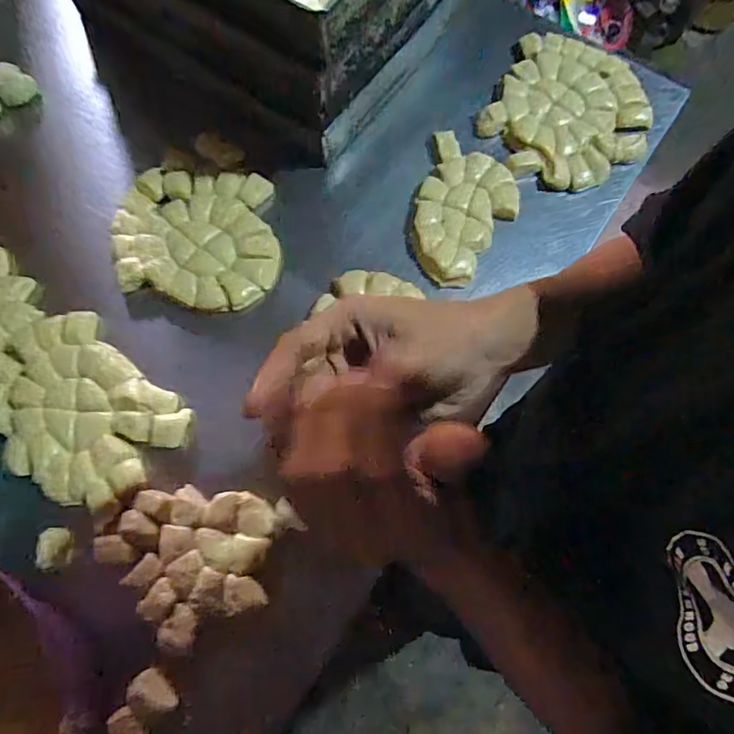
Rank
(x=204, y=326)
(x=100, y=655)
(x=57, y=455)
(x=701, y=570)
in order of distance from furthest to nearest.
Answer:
(x=204, y=326), (x=57, y=455), (x=100, y=655), (x=701, y=570)

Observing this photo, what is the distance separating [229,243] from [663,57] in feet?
6.061

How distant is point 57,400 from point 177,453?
142mm

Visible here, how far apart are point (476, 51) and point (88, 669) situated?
3.126ft

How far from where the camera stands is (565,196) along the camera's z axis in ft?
2.186

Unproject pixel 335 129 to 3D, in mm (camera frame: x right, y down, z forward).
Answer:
(-36, -288, 655)

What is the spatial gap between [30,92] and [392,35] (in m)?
0.481

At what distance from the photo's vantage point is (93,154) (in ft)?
2.424

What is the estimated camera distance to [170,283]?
616mm

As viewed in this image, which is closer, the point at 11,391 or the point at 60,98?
the point at 11,391

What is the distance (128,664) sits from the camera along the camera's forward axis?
1.655ft

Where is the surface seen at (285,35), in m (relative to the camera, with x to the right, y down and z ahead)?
(-0.076, -0.319, 0.525)

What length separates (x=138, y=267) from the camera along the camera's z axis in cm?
62.6

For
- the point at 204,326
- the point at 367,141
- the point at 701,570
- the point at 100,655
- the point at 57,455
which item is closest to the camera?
the point at 701,570

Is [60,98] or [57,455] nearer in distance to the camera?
[57,455]

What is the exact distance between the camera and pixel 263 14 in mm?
513

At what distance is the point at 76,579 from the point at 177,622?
0.112 metres

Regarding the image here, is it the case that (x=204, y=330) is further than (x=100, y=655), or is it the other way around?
(x=204, y=330)

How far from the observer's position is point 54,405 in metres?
0.583

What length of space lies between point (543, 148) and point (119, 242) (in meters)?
0.535

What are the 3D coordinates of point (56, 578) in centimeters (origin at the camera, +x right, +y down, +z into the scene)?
(-30.2, 20.7, 51.6)

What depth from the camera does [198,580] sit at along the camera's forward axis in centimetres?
51.4

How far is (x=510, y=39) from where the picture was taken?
2.768 feet
